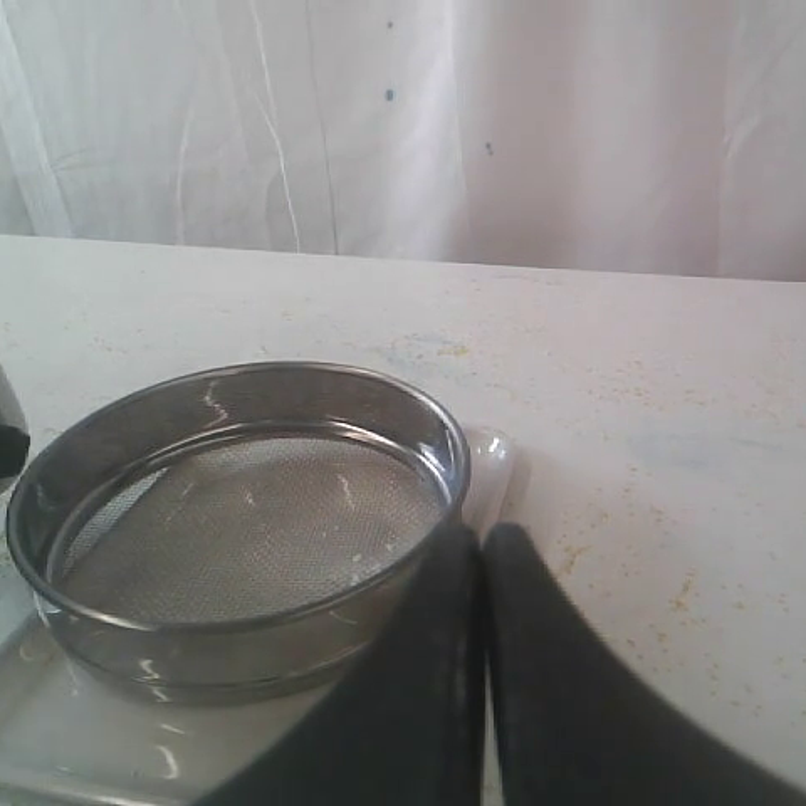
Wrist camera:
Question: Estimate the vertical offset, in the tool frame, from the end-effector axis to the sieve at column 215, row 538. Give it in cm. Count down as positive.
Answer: 15.4

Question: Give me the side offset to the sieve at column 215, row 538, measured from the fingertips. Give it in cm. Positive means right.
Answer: -12.5

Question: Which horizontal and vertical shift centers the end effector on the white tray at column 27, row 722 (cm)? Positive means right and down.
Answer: (-17.3, 17.3)

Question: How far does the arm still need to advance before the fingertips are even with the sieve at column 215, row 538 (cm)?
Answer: 26.6

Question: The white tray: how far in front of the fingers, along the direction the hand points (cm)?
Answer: 16.2

